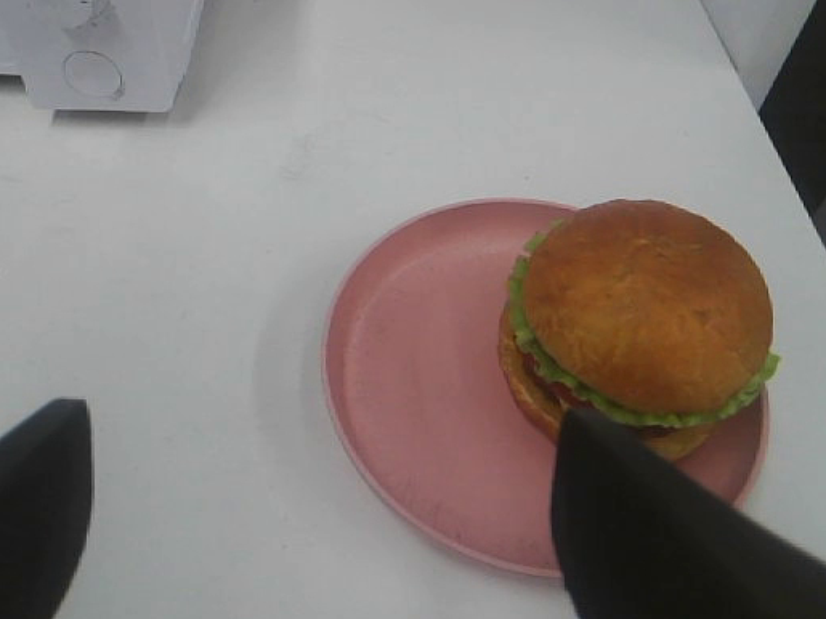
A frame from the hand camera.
**Question:** Where is the pink plate at pixel 419,361 left-right relative to the gripper fingers, and how far in centimeters?
**Answer:** 5.0 cm right

**Question:** Lateral offset, tool tip to the burger at pixel 639,319 in centimeters?
**Answer:** 12.3 cm right

**Question:** How far does the hand need to go straight ahead to be even with the pink plate at pixel 419,361 in centimeters?
**Answer:** 25.8 cm

